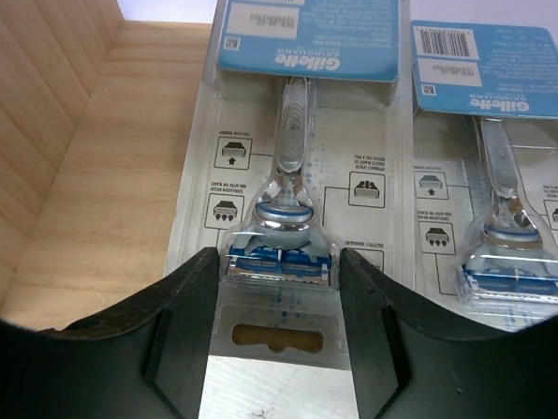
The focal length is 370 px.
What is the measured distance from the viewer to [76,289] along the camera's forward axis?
0.156m

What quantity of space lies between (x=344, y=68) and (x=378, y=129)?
0.146 feet

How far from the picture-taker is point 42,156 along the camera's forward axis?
0.560 feet

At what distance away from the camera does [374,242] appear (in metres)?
0.166

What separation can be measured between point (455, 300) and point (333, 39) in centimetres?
12.4

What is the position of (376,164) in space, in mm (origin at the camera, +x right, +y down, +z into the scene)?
(49, -22, 184)

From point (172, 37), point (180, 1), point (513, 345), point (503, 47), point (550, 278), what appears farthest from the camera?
point (180, 1)

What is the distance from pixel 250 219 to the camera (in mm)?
156

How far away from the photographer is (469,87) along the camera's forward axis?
0.184m

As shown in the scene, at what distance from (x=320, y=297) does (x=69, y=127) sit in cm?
15.3

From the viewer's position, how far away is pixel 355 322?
0.112 metres

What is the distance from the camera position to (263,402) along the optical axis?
32.7 cm

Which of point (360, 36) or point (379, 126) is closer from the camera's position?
point (360, 36)

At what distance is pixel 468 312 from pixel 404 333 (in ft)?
0.339

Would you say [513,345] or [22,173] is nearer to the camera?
[513,345]

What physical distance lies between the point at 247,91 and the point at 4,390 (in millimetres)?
163

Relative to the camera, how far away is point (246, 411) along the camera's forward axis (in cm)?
32.3

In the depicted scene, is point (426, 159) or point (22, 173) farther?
point (426, 159)

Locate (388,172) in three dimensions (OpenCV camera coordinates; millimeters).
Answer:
(54, -19, 182)

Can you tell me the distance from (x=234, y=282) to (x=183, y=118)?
0.098 meters

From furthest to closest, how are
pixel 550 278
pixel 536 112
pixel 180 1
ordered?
1. pixel 180 1
2. pixel 536 112
3. pixel 550 278

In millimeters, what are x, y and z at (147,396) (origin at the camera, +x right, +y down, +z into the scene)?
(-26, 37, 72)

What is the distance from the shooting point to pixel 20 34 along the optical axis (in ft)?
0.504
